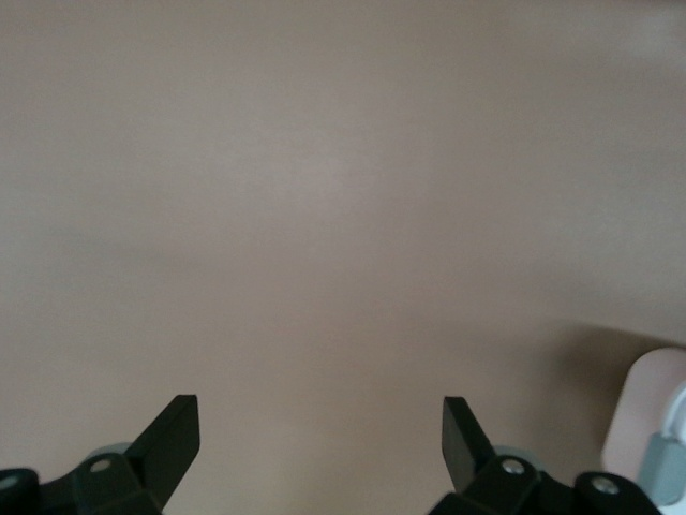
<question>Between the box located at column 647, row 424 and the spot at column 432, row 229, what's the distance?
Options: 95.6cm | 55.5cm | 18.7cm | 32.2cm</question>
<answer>32.2cm</answer>
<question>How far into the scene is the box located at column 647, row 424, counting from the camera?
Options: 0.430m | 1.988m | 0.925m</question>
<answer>0.430m</answer>
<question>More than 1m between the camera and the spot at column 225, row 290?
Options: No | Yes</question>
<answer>No</answer>
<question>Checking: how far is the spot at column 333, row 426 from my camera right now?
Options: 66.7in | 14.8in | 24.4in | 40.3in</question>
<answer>24.4in</answer>
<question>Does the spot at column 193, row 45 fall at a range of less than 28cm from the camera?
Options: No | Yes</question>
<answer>No</answer>
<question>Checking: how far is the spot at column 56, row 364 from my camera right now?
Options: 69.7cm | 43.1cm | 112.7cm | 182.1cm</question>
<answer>69.7cm</answer>
